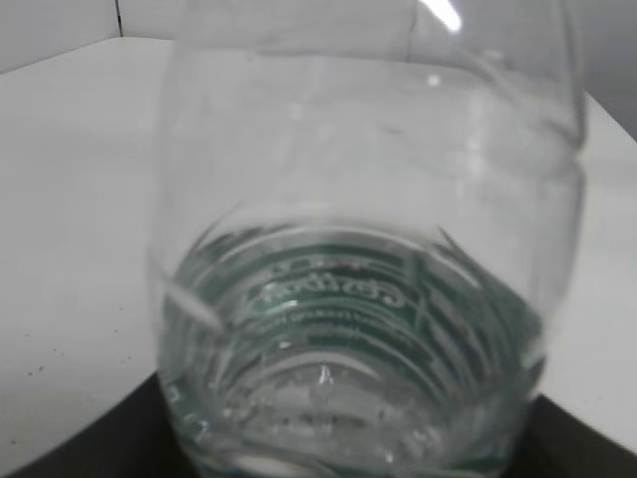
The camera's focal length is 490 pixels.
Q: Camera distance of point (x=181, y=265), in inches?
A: about 9.2 in
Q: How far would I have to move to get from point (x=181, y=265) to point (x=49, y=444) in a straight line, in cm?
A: about 9.7 cm
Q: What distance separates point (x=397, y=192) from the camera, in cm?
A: about 32.3 cm
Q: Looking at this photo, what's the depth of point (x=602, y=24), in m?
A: about 0.539 m
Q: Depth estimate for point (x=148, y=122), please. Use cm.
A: about 39.5 cm
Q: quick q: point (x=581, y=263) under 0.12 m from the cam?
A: no
